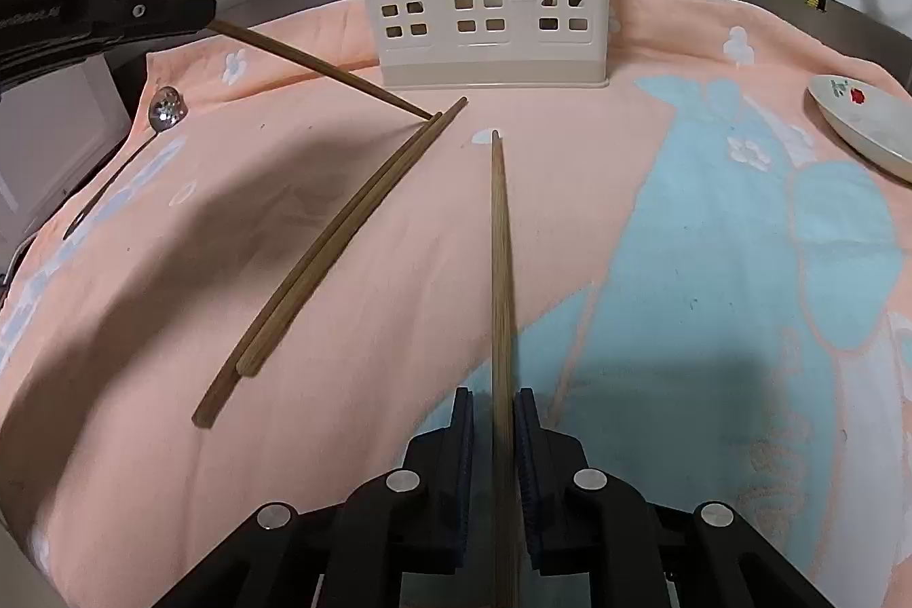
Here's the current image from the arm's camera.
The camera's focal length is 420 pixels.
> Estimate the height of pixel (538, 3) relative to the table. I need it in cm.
Its height is 6.9 cm.
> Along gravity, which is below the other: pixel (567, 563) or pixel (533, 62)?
Pixel (533, 62) is lower.
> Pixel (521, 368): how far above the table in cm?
Its height is 0.0 cm.
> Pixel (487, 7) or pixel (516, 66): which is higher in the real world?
Pixel (487, 7) is higher.
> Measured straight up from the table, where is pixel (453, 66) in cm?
It's 1.8 cm up.
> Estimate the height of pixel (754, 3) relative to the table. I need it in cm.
Its height is 8.2 cm.
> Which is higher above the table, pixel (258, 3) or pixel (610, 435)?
Pixel (258, 3) is higher.
